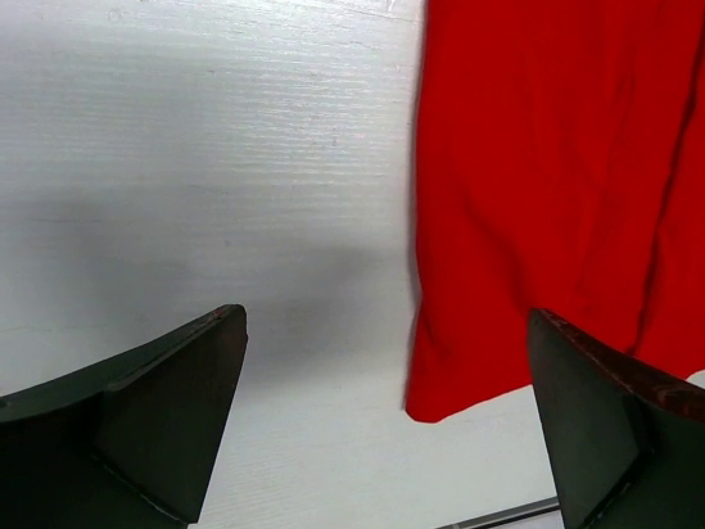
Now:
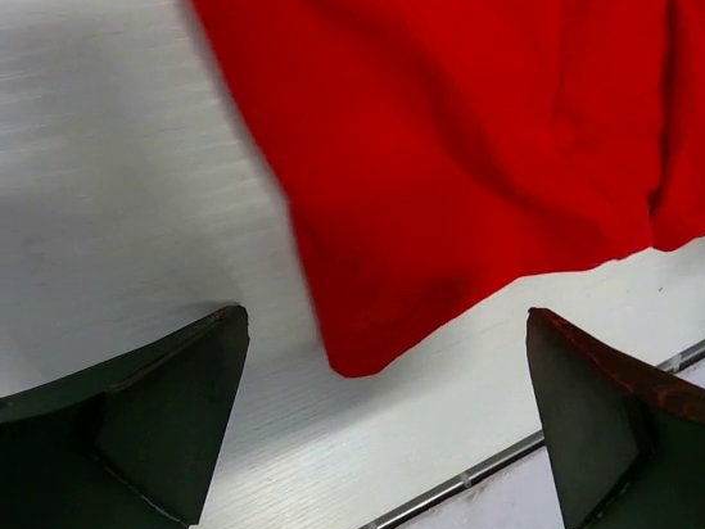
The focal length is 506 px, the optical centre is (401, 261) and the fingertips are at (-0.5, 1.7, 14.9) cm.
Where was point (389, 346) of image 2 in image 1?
[448, 405]
